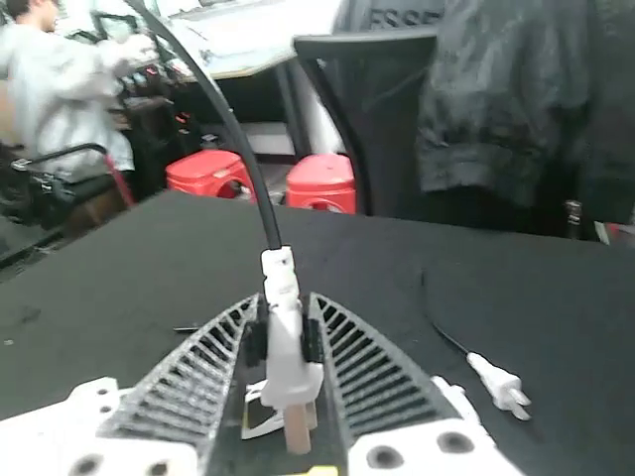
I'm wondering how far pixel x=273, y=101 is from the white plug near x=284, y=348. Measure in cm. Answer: 201.6 cm.
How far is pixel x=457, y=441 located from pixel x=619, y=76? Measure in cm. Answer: 43.1 cm.
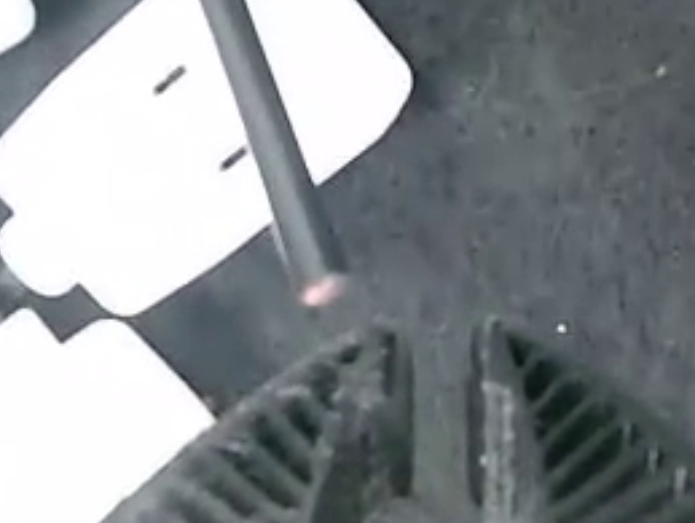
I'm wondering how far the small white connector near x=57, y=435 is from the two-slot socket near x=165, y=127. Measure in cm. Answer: 4.5 cm.
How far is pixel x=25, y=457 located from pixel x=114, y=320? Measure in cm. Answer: 2.1 cm.
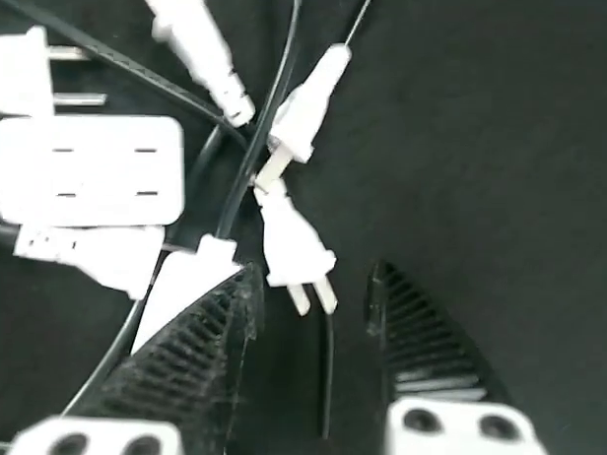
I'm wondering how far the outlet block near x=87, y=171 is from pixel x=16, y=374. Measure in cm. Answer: 7.3 cm.
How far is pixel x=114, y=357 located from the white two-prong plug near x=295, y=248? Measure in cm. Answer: 7.2 cm.
